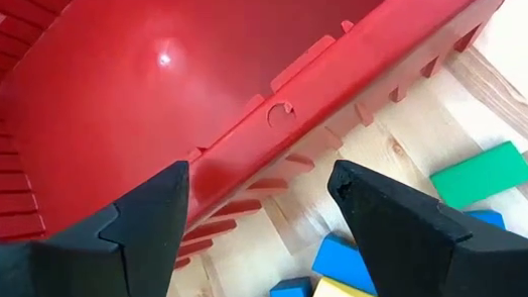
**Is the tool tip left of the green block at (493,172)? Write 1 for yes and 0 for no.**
1

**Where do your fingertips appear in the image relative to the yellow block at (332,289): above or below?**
above

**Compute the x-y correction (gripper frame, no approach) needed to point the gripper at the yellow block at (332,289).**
6 centimeters right, 17 centimeters down

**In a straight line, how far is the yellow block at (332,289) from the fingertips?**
22 centimeters

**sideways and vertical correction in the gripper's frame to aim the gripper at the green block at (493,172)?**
18 centimeters right, 7 centimeters down

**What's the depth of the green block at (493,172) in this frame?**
24 centimeters

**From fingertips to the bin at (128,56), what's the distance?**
30 centimeters

